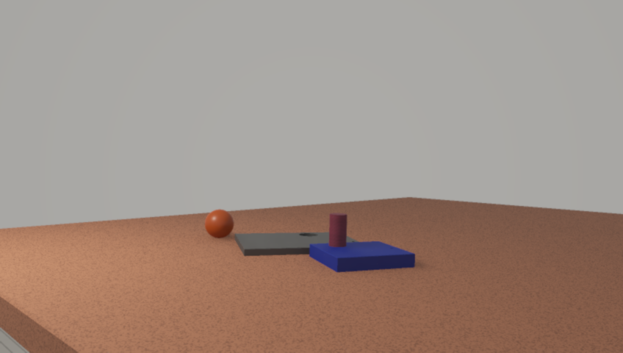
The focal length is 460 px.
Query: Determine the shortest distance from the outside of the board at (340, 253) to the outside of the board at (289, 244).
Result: 4mm
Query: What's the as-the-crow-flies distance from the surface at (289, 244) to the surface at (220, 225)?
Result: 124mm
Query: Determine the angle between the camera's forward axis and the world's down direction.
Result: 88°
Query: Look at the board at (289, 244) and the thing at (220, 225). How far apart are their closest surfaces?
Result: 8mm
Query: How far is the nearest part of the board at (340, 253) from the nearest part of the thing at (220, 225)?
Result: 158mm
